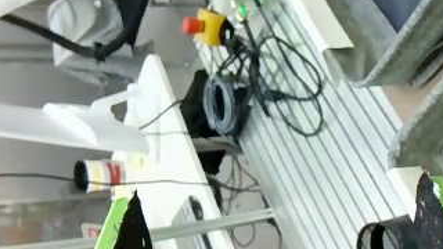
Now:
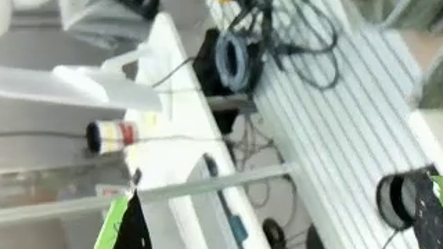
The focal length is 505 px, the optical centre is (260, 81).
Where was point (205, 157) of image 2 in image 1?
[191, 199]
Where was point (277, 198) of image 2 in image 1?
[262, 241]
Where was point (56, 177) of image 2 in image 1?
[42, 211]
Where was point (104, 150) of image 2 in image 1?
[91, 189]
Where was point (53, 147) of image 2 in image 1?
[41, 185]
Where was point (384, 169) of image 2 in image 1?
[366, 217]
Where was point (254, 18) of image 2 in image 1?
[241, 63]
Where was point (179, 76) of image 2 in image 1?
[166, 119]
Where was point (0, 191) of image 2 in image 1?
out of view
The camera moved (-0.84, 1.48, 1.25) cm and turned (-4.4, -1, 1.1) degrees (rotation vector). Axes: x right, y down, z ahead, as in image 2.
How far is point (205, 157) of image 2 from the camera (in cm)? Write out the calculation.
In image 1: (191, 199)
Lens distortion: small
With the camera's turn undone = (191, 199) rotated by (4.4, 1, -1.1) degrees = (203, 160)
Parallax in y = 160 - 157 = 3 px, too small to triangulate
Estimated depth ≈ 108.6 cm
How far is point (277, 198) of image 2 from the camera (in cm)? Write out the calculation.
In image 1: (262, 241)
Lens distortion: too large to triangulate
Estimated depth ≈ 101.2 cm
